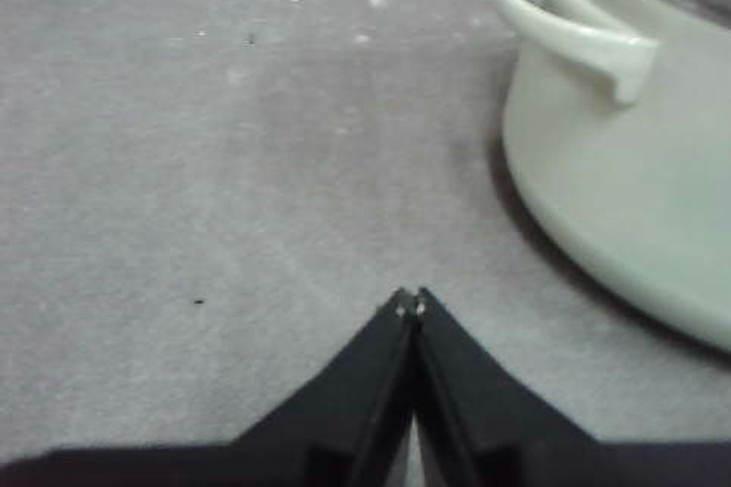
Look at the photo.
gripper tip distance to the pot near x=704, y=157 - 14 cm.
